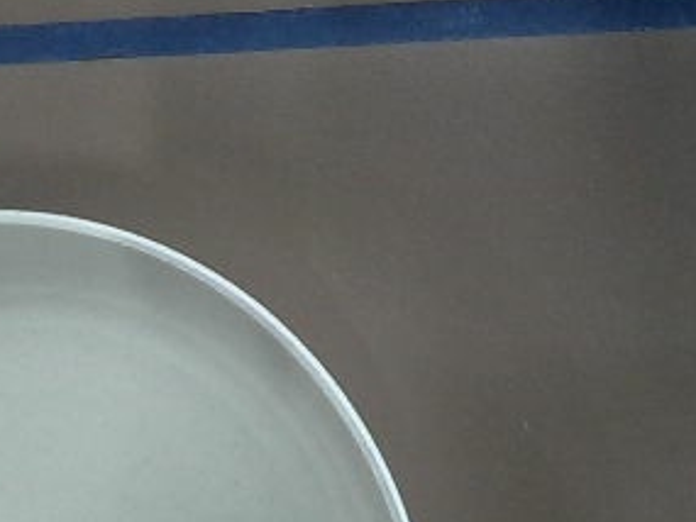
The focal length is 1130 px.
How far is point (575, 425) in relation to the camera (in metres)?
0.27

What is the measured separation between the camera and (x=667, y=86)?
0.869ft

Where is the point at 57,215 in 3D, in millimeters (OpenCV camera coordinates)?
(-73, -12, 292)

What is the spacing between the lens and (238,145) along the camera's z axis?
0.28 meters

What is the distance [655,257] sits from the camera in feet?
0.88

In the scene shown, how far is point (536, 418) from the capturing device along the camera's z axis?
27.3 centimetres

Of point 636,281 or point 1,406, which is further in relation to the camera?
point 1,406

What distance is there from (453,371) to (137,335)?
7.7 centimetres

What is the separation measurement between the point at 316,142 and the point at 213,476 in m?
0.09

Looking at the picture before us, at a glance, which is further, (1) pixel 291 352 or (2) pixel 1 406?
(2) pixel 1 406

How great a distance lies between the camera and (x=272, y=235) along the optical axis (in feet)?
0.93

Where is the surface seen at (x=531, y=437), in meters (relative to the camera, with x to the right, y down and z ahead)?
(0.044, 0.043, 0.273)

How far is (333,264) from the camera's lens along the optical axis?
0.919ft

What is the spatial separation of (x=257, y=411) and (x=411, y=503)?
44mm

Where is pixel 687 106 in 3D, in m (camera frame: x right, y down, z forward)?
(0.081, -0.037, 0.264)

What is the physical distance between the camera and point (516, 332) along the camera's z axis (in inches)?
10.75

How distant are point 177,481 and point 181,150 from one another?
8.1 centimetres

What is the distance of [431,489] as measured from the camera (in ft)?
0.91

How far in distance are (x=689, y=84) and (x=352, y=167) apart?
84 millimetres

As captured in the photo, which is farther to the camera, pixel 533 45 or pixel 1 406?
pixel 1 406

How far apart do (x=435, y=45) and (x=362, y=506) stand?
112mm
